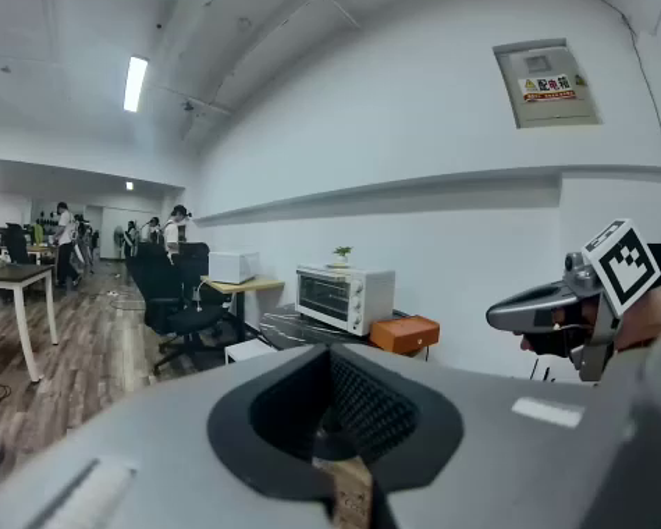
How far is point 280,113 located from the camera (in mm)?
1863

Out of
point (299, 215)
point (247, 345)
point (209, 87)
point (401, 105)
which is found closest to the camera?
point (401, 105)

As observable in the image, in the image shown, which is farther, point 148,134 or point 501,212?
point 148,134

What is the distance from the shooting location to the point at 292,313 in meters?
1.105

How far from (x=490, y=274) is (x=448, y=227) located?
339 millimetres

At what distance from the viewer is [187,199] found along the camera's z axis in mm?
3747

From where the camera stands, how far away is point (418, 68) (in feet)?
3.089

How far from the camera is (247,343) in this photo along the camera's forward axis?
1616mm

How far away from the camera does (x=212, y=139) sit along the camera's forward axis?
3.269 m

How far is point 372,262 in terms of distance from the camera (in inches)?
55.15

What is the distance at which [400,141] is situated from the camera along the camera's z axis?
3.529 feet

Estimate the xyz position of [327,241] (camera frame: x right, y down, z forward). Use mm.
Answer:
(-23, -182, 1654)

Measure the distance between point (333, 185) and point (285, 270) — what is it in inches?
38.11

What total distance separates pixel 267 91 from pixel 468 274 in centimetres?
287.9

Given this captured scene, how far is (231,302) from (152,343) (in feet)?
3.362

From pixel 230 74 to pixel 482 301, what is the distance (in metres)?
3.332

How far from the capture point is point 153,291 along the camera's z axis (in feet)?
4.745

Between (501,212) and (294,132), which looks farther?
(294,132)

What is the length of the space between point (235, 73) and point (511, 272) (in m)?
3.357

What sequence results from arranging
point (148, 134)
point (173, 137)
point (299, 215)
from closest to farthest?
point (299, 215) < point (148, 134) < point (173, 137)

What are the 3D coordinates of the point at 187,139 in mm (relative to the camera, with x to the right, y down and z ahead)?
(-2967, -2505, 3369)

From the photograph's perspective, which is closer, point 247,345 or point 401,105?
point 401,105

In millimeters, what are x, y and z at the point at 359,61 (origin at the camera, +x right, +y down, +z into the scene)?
(237, -1579, 1211)
